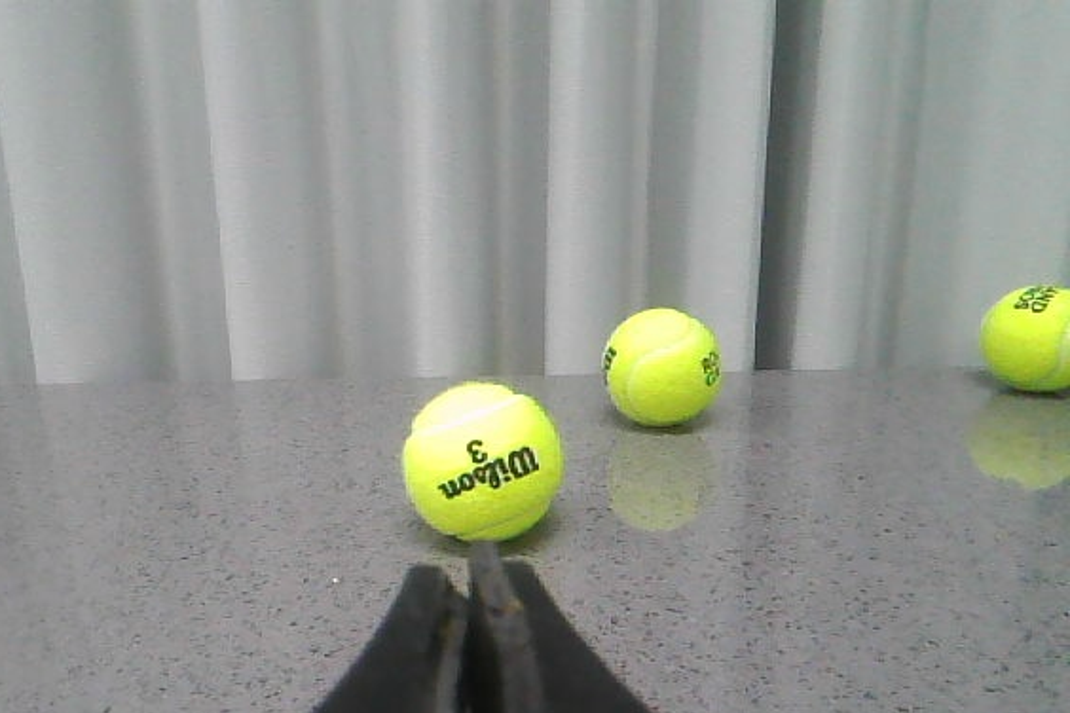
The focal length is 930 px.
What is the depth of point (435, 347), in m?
0.676
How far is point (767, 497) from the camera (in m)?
0.442
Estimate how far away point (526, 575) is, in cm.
11.2
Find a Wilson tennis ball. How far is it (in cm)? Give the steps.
Location: (1025, 327)
Edges: (1025, 289), (1025, 389)
Size in the image = 389 - 289 = 100 px
Real size: about 6.2 cm
Distance = focal length * real size / size in the image = 930 * 6.2 / 100 = 57.7 cm
